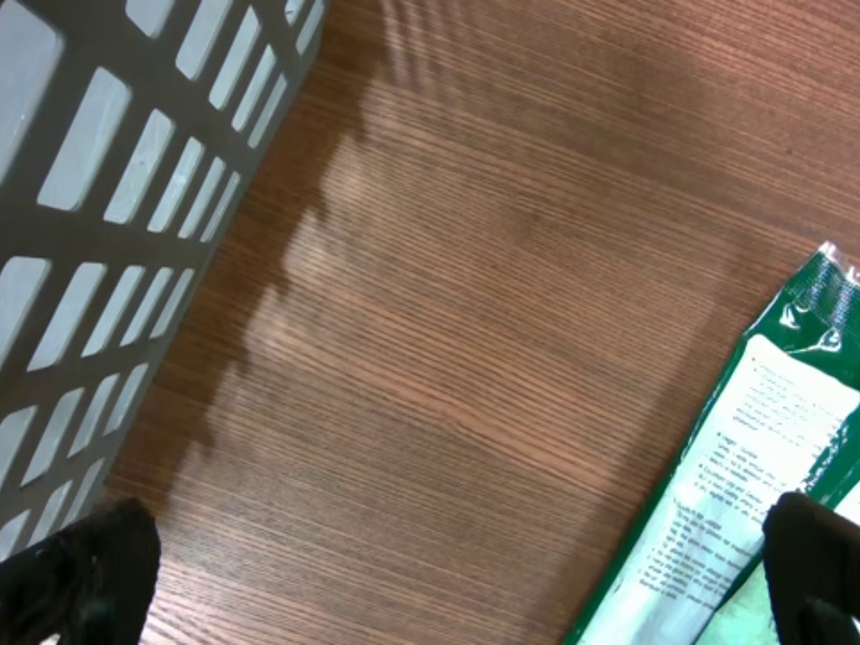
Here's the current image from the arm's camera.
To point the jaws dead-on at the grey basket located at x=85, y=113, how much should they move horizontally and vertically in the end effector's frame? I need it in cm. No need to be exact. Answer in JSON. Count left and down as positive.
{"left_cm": 7, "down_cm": -6}
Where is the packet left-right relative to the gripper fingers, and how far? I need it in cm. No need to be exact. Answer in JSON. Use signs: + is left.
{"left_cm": -16}
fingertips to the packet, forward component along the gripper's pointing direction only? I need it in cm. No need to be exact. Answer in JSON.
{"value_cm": 13}
